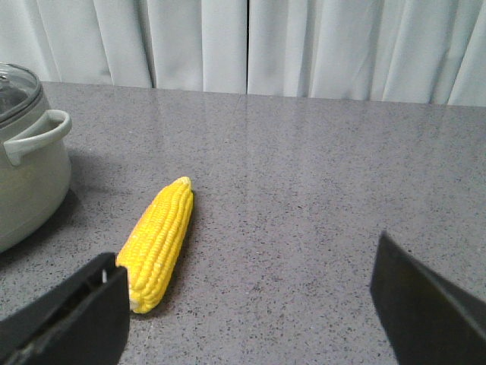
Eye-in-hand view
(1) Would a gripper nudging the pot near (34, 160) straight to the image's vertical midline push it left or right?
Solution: Right.
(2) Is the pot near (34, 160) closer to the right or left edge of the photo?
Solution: Left.
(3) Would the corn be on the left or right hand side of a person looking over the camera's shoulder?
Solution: Left.
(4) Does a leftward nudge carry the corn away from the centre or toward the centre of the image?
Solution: Away from the centre.
